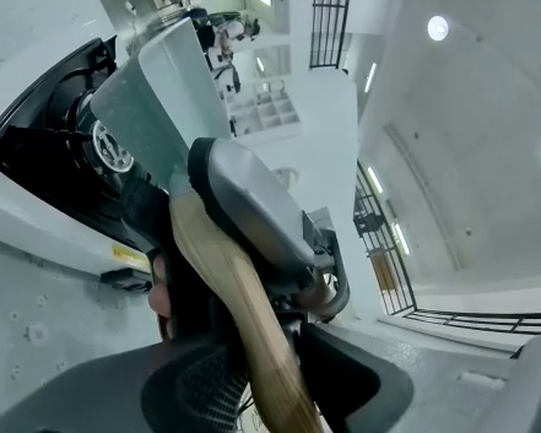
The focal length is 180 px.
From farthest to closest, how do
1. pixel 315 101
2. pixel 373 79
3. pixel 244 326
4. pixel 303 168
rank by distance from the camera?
pixel 373 79, pixel 315 101, pixel 303 168, pixel 244 326

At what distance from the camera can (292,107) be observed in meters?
2.996

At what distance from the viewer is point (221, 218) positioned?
3.37 inches

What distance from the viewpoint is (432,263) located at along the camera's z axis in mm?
4246

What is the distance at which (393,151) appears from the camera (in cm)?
486.2

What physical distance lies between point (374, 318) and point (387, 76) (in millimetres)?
5935

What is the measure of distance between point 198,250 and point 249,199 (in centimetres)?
3.6

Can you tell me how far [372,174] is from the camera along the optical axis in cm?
565.4

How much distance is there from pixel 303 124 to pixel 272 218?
10.994 ft

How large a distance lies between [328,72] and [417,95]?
7.406ft

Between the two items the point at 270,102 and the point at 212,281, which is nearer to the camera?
the point at 212,281

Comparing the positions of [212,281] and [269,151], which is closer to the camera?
[212,281]

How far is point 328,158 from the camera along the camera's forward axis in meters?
2.782

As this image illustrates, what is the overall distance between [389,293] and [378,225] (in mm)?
1632

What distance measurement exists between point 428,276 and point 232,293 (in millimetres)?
6449

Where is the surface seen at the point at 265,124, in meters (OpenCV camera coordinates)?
(-0.085, -1.502, 2.883)

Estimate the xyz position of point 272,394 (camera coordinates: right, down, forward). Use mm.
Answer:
(1, 80, 63)

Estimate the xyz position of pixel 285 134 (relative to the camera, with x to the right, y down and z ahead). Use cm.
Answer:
(23.1, -133.1, 288.0)

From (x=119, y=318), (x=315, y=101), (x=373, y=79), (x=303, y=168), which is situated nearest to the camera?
(x=119, y=318)

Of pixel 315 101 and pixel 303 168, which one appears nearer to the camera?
pixel 303 168

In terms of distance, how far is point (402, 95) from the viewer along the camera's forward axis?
3748 millimetres

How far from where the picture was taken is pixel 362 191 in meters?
4.355

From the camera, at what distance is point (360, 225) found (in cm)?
412.9
